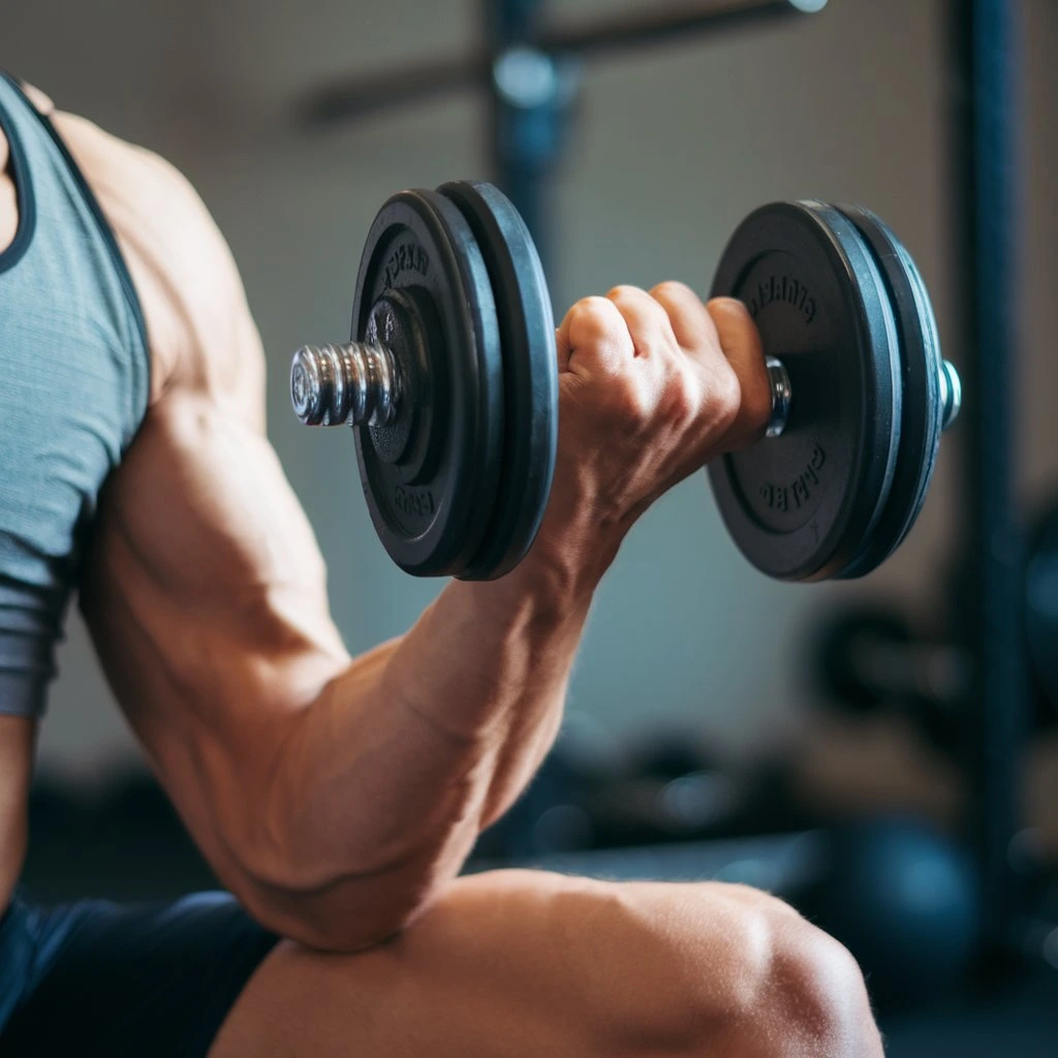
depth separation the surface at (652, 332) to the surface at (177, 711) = 0.205 metres.
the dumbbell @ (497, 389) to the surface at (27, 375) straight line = 0.332 metres.
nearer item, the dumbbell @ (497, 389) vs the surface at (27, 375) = The dumbbell @ (497, 389).
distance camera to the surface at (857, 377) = 1.109 metres.
